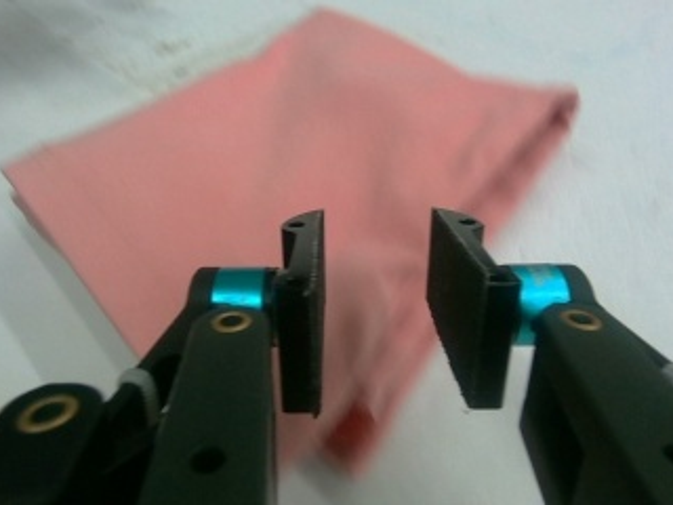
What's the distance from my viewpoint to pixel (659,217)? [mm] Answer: Roughly 177 mm.
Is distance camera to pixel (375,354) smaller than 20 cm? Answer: Yes
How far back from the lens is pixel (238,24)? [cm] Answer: Somewhere near 27.7 cm.
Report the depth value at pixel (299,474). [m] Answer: Looks like 0.124 m.
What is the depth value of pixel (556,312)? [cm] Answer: Its depth is about 7.2 cm.
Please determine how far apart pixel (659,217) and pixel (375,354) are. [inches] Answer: About 5.0 in apart.
